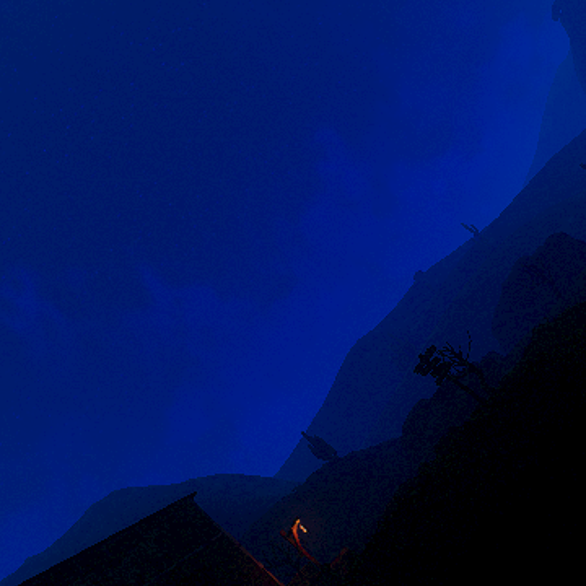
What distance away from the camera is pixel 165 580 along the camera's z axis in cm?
1774

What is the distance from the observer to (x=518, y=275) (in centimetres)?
4609

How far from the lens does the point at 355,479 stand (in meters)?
38.5

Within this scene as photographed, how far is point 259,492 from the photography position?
193 ft

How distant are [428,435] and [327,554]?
34.5ft

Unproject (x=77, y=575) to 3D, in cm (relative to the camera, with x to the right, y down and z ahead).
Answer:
(-676, 909, 1671)

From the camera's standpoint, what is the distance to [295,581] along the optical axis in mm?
20098

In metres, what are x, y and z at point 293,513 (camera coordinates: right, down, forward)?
(0.14, 16.43, 37.02)

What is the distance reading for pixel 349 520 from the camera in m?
34.5

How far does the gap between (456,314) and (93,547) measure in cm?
5953

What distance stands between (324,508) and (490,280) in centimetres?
4292

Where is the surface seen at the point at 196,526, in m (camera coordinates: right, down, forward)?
(-3.78, 9.42, 20.52)

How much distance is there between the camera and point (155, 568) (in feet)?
59.1

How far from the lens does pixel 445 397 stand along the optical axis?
34.7 metres

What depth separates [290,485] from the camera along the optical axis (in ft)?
205
